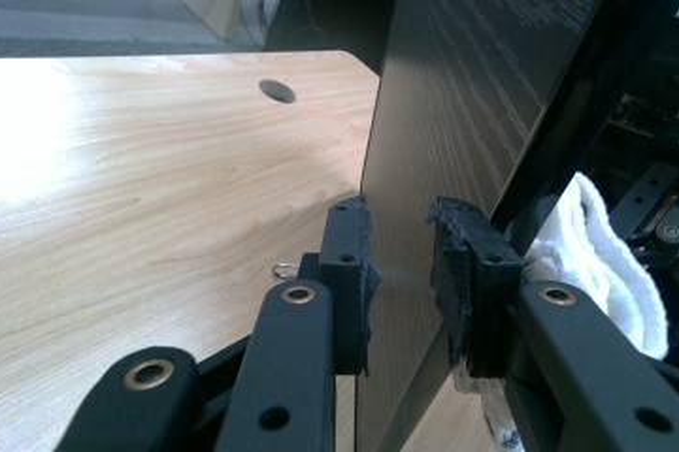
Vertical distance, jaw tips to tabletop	7.7 inches
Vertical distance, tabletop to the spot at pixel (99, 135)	0.0 inches
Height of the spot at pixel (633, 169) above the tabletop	8.8 inches
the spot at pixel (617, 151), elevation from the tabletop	8.8 inches
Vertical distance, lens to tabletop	10.3 inches
